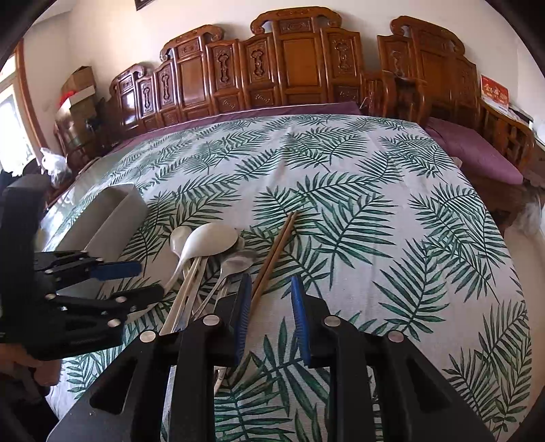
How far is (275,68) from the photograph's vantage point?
0.921 metres

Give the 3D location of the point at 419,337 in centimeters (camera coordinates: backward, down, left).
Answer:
(-12.3, 8.8, -12.1)

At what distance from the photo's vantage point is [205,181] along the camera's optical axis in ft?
1.097

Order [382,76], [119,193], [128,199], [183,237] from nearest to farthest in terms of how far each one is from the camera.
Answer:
[183,237], [128,199], [119,193], [382,76]

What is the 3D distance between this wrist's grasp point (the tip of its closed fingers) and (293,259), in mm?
75

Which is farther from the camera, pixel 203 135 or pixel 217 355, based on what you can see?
pixel 203 135

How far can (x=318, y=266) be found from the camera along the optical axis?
0.627ft

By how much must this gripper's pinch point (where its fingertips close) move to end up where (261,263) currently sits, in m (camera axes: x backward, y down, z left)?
(-0.074, -0.003, 0.011)

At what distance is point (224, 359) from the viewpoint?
61mm

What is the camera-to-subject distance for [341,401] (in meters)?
0.042

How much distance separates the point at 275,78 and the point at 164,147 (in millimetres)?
814

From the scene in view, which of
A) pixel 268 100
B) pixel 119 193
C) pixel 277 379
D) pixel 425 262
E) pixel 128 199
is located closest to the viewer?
pixel 277 379

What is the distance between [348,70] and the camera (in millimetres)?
829

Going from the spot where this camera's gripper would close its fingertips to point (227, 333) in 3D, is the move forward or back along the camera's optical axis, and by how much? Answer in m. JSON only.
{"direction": "back", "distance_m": 0.058}

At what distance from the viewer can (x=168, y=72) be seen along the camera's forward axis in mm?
1032

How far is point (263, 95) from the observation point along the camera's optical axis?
1.030m

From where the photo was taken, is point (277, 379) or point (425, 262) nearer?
point (277, 379)

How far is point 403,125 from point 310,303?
0.551 m

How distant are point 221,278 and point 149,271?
0.104m

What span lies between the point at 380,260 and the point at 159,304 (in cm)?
22.6

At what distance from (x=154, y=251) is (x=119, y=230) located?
70mm

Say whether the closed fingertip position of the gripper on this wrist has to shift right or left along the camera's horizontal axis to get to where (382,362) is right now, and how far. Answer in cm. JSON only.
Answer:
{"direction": "right", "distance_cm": 4.1}

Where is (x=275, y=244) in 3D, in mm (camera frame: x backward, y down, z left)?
(-214, 15, -5)

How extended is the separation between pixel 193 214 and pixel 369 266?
8.99 inches

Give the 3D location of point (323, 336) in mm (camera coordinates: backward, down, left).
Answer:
(-73, 42, -20)

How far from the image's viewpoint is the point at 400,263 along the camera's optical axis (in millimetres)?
175

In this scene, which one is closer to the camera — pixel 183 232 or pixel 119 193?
pixel 183 232
